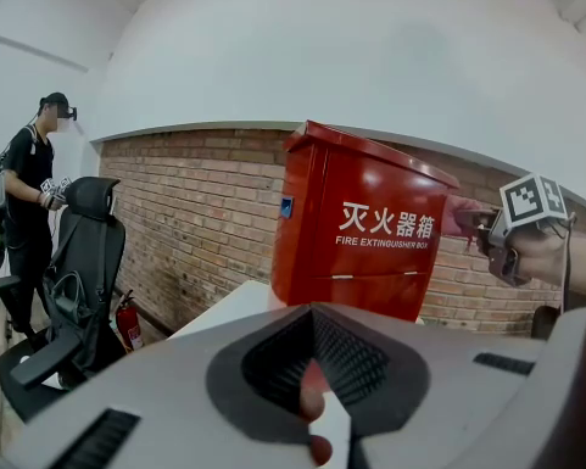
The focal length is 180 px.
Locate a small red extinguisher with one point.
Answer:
[129, 323]

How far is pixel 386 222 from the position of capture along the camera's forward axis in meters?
0.285

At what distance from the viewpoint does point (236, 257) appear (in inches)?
35.05

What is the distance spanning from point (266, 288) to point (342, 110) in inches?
30.65

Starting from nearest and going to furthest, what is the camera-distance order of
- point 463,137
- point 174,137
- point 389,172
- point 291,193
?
point 389,172 < point 291,193 < point 463,137 < point 174,137

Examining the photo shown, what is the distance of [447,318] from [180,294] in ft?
4.753

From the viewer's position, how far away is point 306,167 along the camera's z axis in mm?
250

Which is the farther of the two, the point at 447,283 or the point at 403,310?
the point at 447,283

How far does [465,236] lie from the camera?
0.929ft

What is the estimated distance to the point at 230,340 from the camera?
76 mm

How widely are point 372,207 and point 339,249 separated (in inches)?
3.32

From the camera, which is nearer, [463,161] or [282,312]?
[282,312]

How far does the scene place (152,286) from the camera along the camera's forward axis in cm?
117.7

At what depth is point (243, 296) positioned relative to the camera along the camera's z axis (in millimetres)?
721

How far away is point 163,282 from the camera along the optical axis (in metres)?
1.117

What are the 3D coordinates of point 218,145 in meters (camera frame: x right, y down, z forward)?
(-0.382, -0.438, 0.831)

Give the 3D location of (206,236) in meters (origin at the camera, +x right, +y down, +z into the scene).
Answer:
(-0.455, 0.019, 0.933)

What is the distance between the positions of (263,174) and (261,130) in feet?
0.681
